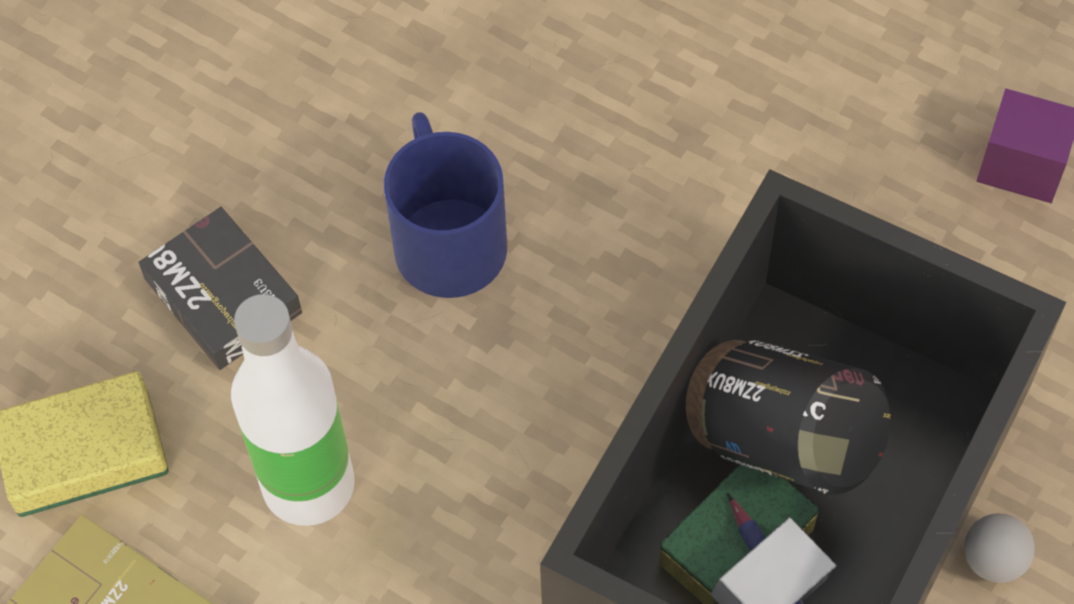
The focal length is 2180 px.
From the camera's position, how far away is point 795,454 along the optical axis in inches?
49.96

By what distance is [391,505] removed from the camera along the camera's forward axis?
1395mm

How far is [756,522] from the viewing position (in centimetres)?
134.5

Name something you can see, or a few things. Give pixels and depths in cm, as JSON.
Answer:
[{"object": "sponge", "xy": [717, 527], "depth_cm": 134.4}, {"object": "block", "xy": [1028, 146], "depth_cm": 145.1}]

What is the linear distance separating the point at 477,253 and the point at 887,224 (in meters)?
0.267

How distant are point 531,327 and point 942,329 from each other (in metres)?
0.270

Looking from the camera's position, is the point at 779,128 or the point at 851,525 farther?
the point at 779,128

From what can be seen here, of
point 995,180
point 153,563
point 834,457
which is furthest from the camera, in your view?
point 995,180

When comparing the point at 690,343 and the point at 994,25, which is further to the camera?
the point at 994,25

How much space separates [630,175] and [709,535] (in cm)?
28.7

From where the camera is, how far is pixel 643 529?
138.1cm

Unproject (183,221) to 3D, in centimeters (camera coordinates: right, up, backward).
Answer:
(-24.3, 5.5, -149.6)

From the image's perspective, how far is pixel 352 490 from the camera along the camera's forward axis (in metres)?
1.399

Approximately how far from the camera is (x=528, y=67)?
1550 millimetres

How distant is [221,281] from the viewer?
1443 mm

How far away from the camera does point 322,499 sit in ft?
4.463

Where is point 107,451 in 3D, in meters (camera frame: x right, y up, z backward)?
(-0.273, -0.095, -1.383)

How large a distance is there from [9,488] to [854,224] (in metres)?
0.555
